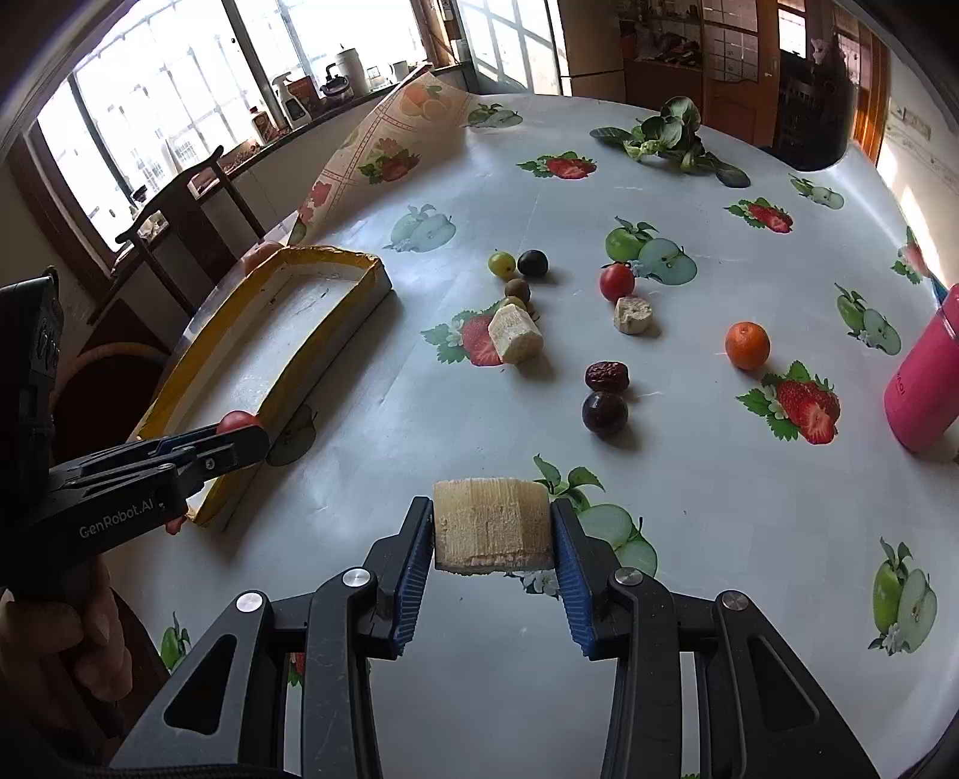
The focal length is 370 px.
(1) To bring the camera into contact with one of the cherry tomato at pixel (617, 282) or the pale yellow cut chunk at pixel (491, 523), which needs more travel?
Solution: the cherry tomato
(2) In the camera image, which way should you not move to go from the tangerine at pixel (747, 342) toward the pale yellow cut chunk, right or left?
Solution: right
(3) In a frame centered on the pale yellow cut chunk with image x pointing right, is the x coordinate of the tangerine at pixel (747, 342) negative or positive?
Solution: positive
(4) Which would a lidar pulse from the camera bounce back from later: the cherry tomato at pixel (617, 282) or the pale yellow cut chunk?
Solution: the cherry tomato
